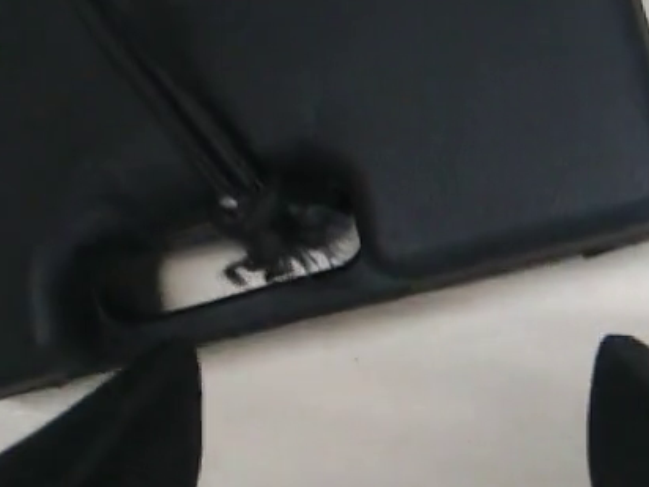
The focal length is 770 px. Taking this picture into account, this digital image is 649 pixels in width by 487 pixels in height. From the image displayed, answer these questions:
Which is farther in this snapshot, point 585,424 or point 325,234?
point 325,234

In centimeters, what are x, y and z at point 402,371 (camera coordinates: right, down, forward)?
(2.5, 4.1, 25.1)

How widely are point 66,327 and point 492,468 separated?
0.447ft

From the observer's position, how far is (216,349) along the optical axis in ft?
0.371

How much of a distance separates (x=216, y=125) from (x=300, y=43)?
0.033m

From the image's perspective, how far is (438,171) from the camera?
0.194 m

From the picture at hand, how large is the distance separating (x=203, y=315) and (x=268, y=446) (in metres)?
0.057

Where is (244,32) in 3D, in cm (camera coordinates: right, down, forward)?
(-2.2, -5.9, 21.6)

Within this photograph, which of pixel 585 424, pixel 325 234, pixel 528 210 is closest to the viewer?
pixel 585 424

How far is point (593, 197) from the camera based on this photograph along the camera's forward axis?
0.604 feet

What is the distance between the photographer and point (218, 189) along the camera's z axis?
0.716 feet

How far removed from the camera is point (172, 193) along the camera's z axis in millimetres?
225

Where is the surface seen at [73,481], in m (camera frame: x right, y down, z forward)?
(-0.024, 0.023, 0.079)

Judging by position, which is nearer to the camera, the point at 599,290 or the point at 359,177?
the point at 359,177

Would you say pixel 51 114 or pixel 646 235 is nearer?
pixel 646 235

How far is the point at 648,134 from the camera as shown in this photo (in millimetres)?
180

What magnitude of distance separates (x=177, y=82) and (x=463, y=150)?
8.6 cm

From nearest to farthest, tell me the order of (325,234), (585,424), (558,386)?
(585,424) < (325,234) < (558,386)

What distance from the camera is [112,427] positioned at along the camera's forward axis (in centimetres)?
9.0

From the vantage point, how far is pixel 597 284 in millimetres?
229

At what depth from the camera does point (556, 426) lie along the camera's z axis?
0.231 metres

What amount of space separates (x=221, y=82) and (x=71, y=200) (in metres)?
0.058

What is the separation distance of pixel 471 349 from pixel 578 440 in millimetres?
137
